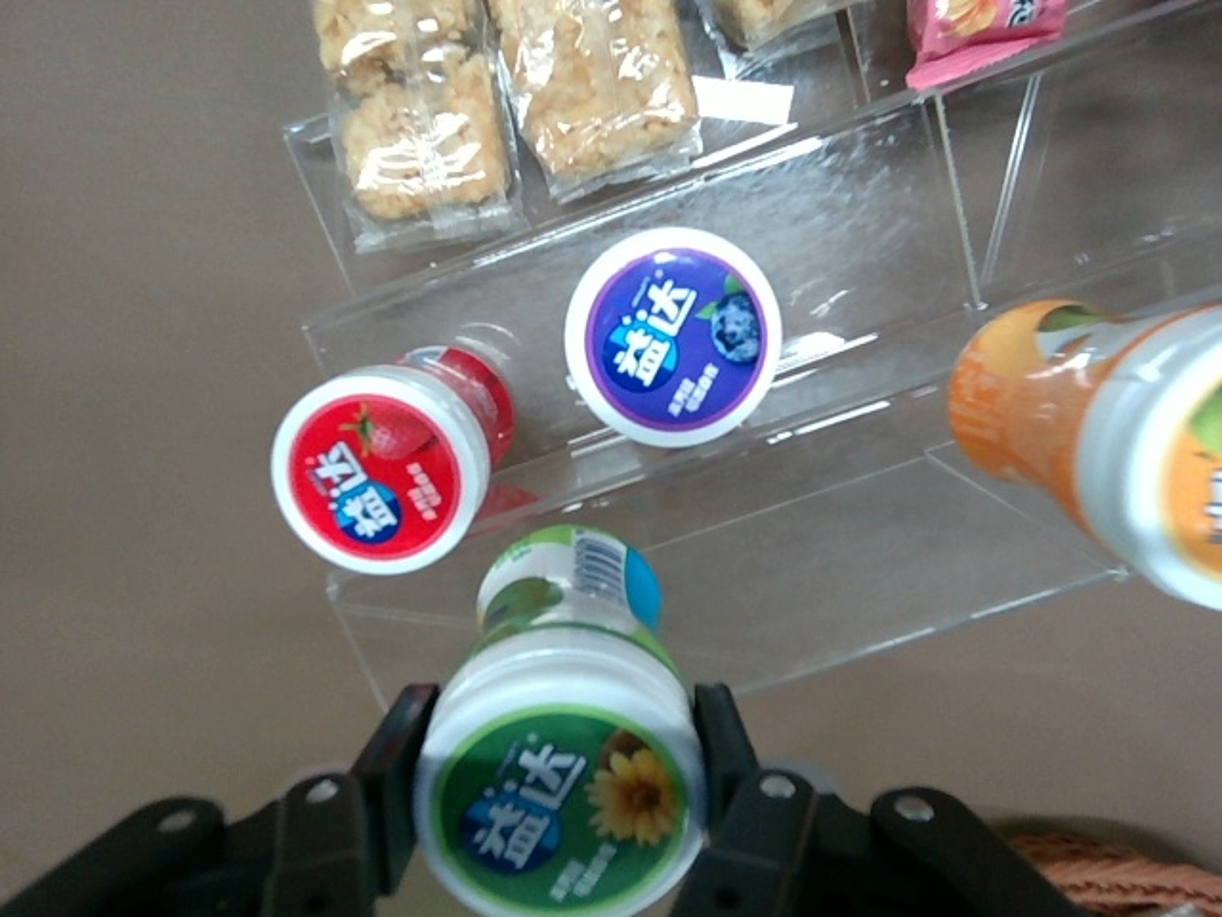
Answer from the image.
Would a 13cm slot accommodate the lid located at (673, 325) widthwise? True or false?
True.

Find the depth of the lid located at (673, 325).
182mm.

